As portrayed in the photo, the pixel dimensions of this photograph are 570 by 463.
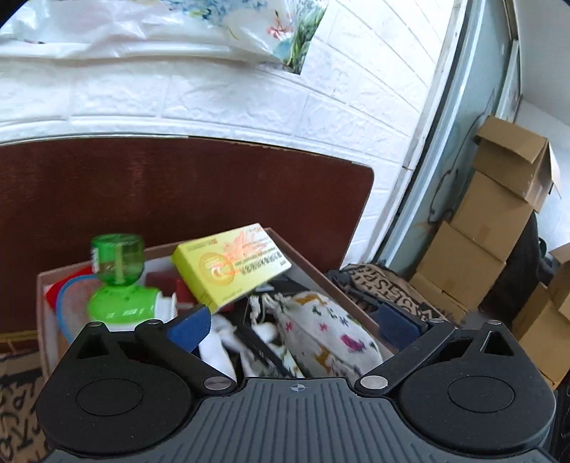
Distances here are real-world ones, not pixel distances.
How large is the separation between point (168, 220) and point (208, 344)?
15.0 cm

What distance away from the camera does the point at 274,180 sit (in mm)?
339

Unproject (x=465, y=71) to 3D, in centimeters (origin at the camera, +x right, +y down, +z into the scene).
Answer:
(50.8, -50.7, 55.0)

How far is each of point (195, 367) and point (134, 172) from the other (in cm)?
22.2

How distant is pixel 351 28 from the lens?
0.31m

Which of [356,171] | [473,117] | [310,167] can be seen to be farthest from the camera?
[473,117]

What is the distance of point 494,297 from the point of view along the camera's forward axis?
1.61 m

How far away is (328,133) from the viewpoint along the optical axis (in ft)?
1.35

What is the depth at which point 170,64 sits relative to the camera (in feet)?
0.67

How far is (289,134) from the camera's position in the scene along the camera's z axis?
1.183 feet

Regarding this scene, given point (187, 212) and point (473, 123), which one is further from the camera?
point (473, 123)

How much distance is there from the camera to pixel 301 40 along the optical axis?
23.3cm

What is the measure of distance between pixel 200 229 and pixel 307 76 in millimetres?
253

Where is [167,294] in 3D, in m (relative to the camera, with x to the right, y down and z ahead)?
(-0.113, 0.047, 0.215)

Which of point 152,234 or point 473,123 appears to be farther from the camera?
point 473,123

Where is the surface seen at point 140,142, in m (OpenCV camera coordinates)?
(-0.145, -0.093, 0.207)

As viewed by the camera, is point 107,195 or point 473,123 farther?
point 473,123

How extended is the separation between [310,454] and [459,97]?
88.3cm

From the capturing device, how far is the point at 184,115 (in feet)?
0.81

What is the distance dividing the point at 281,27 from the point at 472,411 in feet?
0.97

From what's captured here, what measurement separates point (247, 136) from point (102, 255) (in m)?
0.23

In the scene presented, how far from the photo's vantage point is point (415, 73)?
47.5cm

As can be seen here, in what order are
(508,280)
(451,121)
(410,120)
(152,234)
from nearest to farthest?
(152,234)
(410,120)
(451,121)
(508,280)
